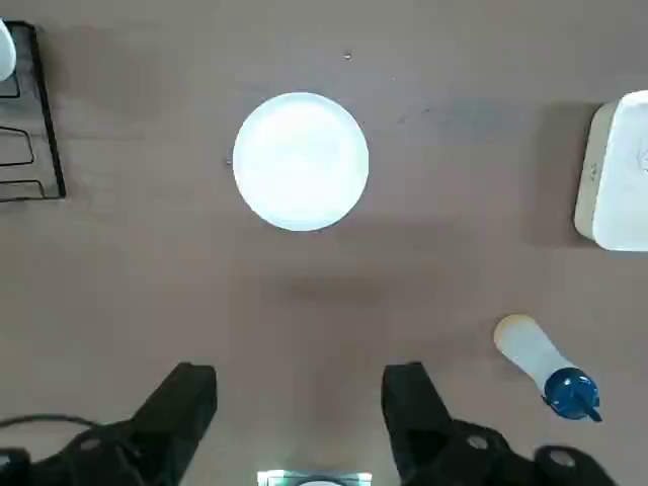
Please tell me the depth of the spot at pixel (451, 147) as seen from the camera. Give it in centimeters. 54.3cm
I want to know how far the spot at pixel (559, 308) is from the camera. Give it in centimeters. 60.0cm
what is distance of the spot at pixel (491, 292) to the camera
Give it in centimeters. 59.4cm
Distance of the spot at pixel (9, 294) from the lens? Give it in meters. 0.602m
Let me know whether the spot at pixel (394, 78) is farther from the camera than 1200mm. no
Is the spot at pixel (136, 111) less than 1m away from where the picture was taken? yes
